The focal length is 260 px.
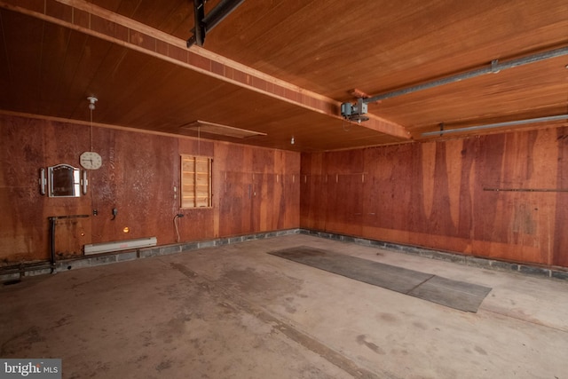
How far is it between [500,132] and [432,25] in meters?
4.37

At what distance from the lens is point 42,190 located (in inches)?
171

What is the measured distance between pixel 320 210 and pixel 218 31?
6572 millimetres

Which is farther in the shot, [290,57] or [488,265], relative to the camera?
[488,265]

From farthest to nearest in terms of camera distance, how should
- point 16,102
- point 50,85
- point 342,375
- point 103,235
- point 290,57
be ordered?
1. point 103,235
2. point 16,102
3. point 50,85
4. point 290,57
5. point 342,375

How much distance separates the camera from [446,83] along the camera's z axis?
2.92m

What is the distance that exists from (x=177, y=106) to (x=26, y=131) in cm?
281

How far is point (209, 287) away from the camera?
12.4 feet

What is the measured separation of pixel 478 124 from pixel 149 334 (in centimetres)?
619

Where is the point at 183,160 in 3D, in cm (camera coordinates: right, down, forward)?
(-238, -69, 603)

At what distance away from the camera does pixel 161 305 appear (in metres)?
3.18

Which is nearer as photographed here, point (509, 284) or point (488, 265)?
point (509, 284)

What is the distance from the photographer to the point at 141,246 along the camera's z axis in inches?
209

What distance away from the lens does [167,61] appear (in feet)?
7.50

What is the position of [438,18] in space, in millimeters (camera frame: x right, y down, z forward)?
(1143, -1264, 1888)

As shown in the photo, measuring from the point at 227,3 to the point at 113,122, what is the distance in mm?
4182

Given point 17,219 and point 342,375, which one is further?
point 17,219

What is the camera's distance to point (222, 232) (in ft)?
22.2

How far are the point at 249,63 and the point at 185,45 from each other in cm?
64

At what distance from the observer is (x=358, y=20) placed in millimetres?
1930

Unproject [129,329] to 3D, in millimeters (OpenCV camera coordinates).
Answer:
(-1601, 1450, 2645)

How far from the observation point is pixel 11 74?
263 cm

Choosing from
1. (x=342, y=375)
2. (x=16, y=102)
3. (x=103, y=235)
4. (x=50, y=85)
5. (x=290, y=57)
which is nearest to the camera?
(x=342, y=375)
